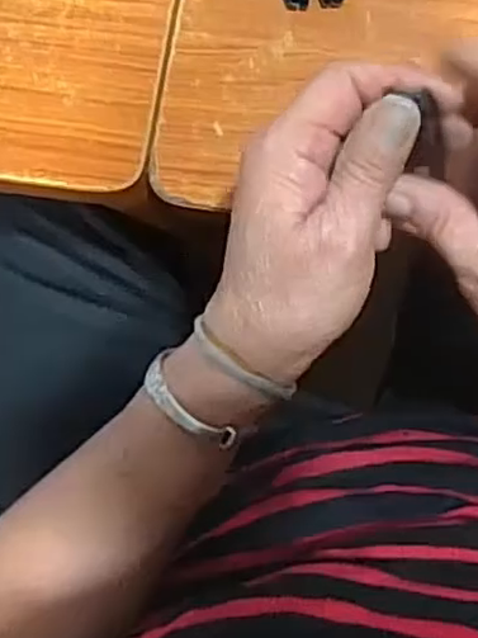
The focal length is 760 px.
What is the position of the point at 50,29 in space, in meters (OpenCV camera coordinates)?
(-0.096, -0.151, 0.400)

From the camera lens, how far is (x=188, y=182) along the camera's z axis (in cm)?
37.8

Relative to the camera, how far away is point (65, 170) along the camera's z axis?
1.276 feet

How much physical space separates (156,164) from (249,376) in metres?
0.140

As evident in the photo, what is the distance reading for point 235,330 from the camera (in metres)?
0.288

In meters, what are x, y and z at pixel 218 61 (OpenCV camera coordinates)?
(-0.009, -0.132, 0.383)

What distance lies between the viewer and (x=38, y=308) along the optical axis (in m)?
0.540

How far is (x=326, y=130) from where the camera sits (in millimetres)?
277

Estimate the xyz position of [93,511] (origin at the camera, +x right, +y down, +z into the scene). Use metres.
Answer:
(-0.054, 0.073, 0.311)

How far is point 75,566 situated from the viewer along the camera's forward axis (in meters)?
0.309

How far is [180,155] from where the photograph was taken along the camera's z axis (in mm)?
379

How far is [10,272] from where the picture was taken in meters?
0.537

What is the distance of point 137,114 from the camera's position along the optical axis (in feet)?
1.270
